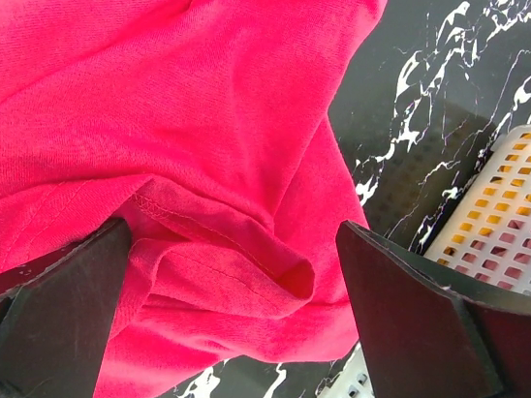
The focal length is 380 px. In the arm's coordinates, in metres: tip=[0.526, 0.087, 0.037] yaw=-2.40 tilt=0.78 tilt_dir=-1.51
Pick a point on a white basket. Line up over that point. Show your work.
White basket: pixel (486, 241)
Where the gripper would land: (226, 229)
Offset right in the picture ≈ 0.188 m
Offset up in the picture ≈ -0.048 m
Picture right, in the arm's axes = (cos(yaw), sin(yaw)) = (cos(-2.40), sin(-2.40)) = (-0.737, -0.675)
Picture up, in the arm's axes = (-sin(yaw), cos(yaw)) = (0.675, -0.737)
Move = offset right · picture right + offset up · picture up = 0.188 · (-0.737, -0.675) + (-0.048) · (0.675, -0.737) = (-0.171, -0.092) m
Target = tip + move = (0.526, 0.087) + (-0.171, -0.092) = (0.355, -0.005) m
Distance to move = √((-0.171)² + (-0.092)²) = 0.194 m
Already lined up (within 0.02 m)? 0.194 ≥ 0.02, so no
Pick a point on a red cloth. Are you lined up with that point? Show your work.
Red cloth: pixel (151, 84)
Where the gripper would land: (226, 229)
Offset right in the picture ≈ -0.022 m
Offset up in the picture ≈ 0.056 m
Picture right, in the arm's axes = (cos(yaw), sin(yaw)) = (cos(-2.40), sin(-2.40)) = (-0.737, -0.675)
Picture up, in the arm's axes = (-sin(yaw), cos(yaw)) = (0.675, -0.737)
Move = offset right · picture right + offset up · picture up = -0.022 · (-0.737, -0.675) + 0.056 · (0.675, -0.737) = (0.054, -0.026) m
Target = tip + move = (0.526, 0.087) + (0.054, -0.026) = (0.580, 0.061) m
Distance to move = √(0.054² + (-0.026)²) = 0.060 m
Lined up (within 0.02 m)? 0.060 ≥ 0.02, so no
